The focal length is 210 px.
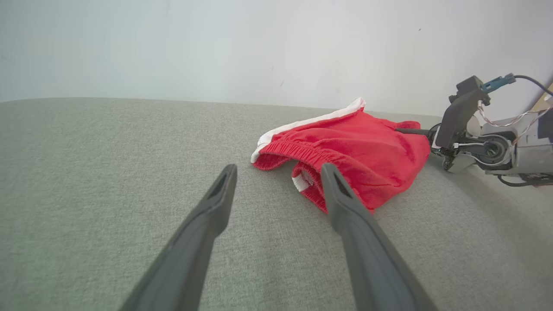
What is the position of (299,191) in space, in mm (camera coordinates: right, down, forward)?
(25, 41, 205)

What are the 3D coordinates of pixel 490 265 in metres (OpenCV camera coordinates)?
(0.204, 0.109, 0.184)

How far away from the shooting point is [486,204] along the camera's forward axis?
0.836 feet

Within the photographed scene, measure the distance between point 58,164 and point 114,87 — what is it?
0.341 meters

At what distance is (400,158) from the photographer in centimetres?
23.8

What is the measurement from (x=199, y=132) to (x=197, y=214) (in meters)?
0.211

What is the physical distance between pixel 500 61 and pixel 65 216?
1087 millimetres

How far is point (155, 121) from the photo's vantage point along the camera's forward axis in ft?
0.908

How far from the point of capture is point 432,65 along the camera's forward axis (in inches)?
24.09

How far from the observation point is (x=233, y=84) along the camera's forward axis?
0.515m

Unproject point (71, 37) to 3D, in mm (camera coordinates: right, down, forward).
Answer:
(-390, -218, 384)

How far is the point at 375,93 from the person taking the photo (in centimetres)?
62.9

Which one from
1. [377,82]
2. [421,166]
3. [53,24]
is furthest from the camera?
[377,82]

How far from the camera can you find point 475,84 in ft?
0.827

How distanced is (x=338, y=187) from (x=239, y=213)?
0.369ft

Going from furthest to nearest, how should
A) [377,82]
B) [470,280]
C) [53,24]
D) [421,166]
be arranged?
[377,82], [53,24], [421,166], [470,280]

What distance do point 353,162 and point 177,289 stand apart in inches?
6.50

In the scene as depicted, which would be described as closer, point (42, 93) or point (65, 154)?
point (65, 154)

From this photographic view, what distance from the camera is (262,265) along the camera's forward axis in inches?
5.84

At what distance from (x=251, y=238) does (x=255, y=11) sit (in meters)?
0.453

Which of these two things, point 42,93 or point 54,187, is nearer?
point 54,187

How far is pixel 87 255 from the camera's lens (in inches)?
5.19

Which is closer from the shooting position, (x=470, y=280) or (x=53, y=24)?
(x=470, y=280)
